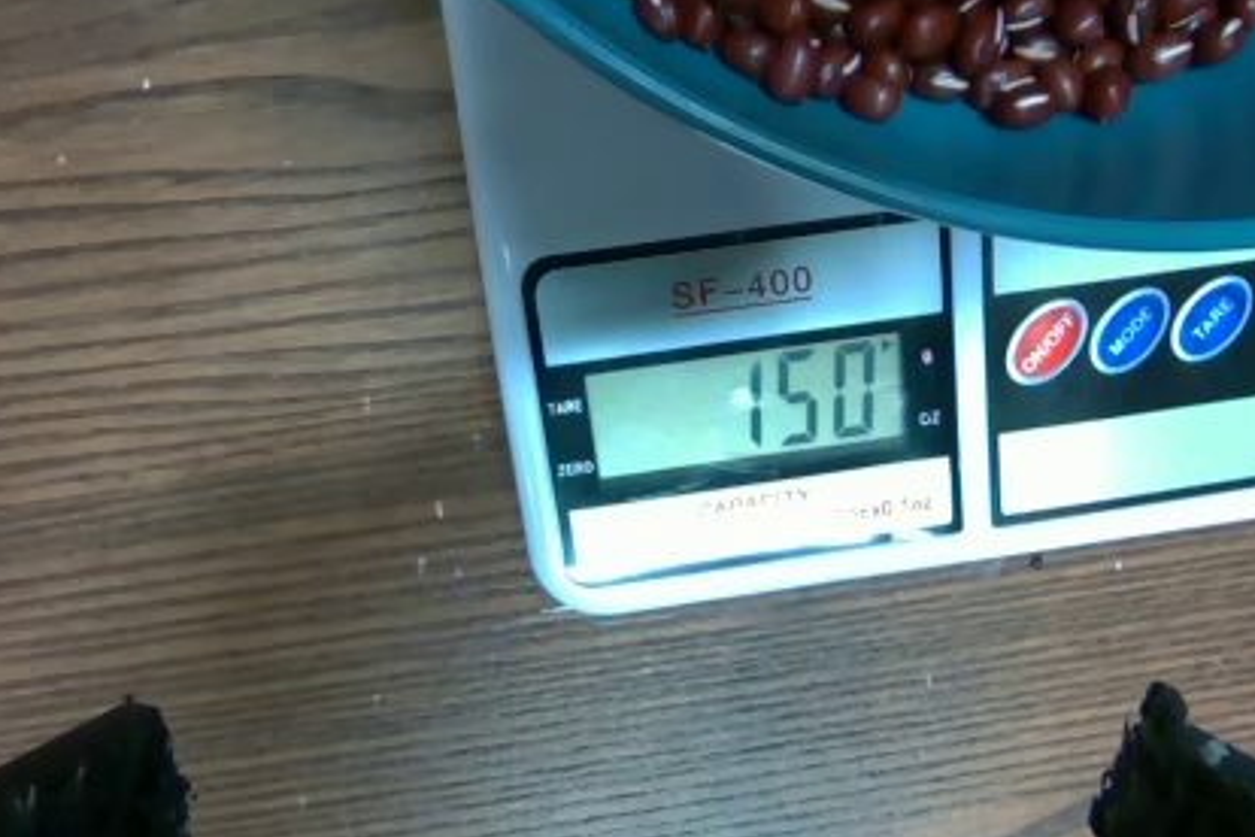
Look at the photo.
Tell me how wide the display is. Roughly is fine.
18 mm

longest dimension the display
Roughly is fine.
52 mm

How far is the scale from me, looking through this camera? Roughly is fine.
163 mm

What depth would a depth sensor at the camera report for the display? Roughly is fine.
162 mm

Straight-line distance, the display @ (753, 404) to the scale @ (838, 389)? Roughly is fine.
14 mm

